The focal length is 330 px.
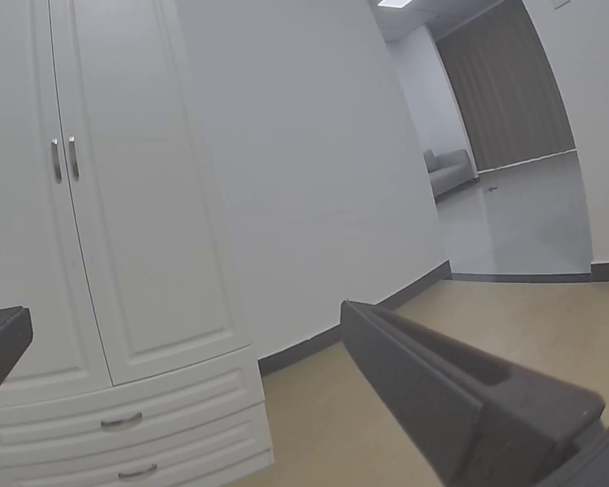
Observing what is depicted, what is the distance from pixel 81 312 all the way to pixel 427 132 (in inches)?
249.49

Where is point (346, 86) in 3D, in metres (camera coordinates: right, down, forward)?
(0.288, -0.882, 1.878)

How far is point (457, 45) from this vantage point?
6.320m

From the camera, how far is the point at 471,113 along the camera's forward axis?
22.056 ft

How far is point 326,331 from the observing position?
1.820 m

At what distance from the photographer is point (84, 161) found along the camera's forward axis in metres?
0.688

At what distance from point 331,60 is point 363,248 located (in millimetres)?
1081

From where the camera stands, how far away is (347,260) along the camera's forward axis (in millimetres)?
1878

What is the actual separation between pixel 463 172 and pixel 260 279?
5122 millimetres

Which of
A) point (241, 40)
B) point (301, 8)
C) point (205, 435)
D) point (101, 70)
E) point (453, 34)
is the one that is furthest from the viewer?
point (453, 34)

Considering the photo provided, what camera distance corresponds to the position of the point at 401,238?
212.2 centimetres

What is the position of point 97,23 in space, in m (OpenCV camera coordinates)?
(-0.544, -0.597, 0.661)

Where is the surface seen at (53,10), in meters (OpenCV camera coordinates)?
(-0.657, -0.622, 0.582)

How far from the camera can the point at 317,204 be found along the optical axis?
68.95 inches

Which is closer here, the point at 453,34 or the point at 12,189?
the point at 12,189

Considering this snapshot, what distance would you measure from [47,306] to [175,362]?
36.4cm

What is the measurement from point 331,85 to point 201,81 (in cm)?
79.2

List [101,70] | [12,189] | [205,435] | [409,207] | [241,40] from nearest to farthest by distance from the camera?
[12,189] → [101,70] → [205,435] → [241,40] → [409,207]

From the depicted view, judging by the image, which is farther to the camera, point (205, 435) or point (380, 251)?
point (380, 251)

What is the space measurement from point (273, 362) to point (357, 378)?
15.52 inches

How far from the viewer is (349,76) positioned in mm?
1899

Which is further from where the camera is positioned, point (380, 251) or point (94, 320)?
point (380, 251)

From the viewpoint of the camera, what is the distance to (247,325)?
3.125ft
